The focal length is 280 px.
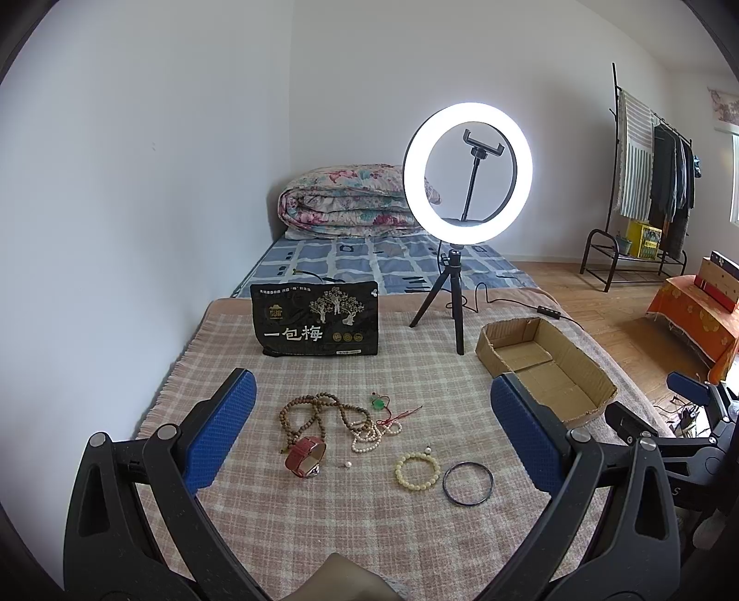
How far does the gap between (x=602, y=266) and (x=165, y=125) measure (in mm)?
2848

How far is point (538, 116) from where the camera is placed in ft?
4.79

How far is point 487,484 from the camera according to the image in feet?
0.94

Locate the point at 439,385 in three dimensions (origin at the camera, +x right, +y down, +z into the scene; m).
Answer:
(0.120, 0.163, 0.466)

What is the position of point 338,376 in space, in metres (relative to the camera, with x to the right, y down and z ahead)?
(-0.056, 0.150, 0.488)

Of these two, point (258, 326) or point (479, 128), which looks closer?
point (479, 128)

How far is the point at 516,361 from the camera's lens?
19.52 inches

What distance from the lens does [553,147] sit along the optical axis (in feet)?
5.11

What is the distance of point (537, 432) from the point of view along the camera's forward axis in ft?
0.23

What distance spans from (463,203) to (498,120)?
1.48m

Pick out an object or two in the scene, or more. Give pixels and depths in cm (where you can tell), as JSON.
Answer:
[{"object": "brown bead strand", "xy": [315, 414]}, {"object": "tiny loose pearl", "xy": [348, 463], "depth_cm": 32.8}, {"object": "black snack bag", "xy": [315, 319], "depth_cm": 51.9}, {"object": "plaid blanket", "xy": [324, 523], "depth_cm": 25.2}, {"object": "white pearl string", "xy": [374, 435]}, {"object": "red-strapped watch", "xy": [305, 456]}]

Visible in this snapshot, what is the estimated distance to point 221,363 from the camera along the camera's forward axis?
49.9 centimetres

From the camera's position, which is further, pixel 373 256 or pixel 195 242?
pixel 373 256

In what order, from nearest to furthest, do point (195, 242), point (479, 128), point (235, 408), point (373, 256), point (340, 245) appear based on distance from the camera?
point (235, 408) < point (479, 128) < point (195, 242) < point (373, 256) < point (340, 245)

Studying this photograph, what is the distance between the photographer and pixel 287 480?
301mm

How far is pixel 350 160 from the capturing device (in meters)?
1.59

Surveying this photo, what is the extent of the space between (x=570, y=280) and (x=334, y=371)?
6.264 feet

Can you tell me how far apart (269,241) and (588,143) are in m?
2.38
